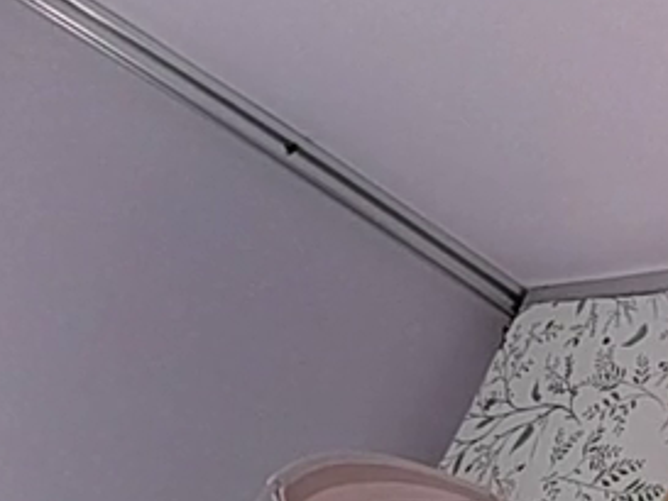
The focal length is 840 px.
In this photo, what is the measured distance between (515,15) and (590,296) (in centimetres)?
31.6

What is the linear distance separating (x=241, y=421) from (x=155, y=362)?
0.333 ft

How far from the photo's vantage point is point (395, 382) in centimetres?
85.1

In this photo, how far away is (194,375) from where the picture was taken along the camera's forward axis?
2.594ft

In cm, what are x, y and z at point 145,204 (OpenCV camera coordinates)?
(-18.2, -4.6, 79.5)

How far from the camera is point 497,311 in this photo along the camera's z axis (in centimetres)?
89.3

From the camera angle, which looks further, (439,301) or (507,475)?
(439,301)

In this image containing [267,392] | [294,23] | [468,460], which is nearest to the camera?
[294,23]

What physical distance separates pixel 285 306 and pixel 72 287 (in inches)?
8.26

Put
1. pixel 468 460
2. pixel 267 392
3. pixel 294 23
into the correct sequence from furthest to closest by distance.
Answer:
pixel 267 392 > pixel 468 460 > pixel 294 23

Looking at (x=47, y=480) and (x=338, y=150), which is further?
(x=338, y=150)

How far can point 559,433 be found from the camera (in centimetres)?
62.8

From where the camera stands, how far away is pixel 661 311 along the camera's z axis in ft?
1.963

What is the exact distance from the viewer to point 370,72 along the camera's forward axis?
639 millimetres

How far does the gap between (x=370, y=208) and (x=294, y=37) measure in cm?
24.5

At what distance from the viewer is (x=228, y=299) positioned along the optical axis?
2.654ft

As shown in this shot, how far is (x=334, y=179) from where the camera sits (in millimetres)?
840

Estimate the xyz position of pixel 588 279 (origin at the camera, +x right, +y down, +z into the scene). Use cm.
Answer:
(23.8, 2.6, 75.8)

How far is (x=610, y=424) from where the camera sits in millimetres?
575

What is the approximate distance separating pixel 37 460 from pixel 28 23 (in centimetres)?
42.1

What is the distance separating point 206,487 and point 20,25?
489 mm

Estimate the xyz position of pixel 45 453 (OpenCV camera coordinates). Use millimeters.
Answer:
(-274, 183, 737)

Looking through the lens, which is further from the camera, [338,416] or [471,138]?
[338,416]
